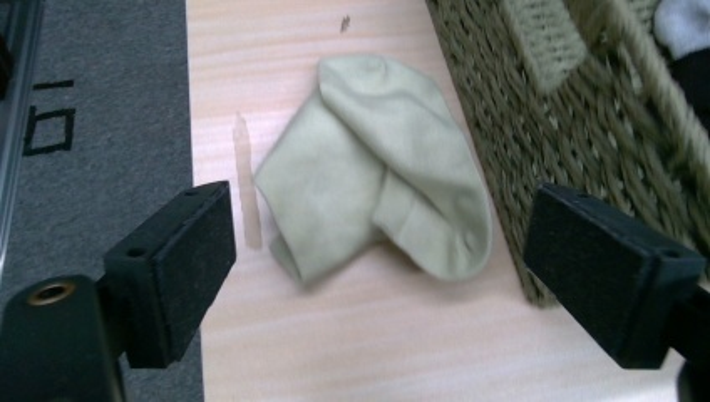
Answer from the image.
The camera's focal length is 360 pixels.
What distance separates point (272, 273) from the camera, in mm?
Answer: Somewhere near 202 millimetres.
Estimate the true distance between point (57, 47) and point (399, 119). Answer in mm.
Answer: About 1230 millimetres apart.
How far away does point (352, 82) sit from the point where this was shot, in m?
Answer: Estimated at 0.224 metres.
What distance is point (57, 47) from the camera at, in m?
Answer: 1.007 metres.
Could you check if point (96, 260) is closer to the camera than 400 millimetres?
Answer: no
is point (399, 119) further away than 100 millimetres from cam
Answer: yes
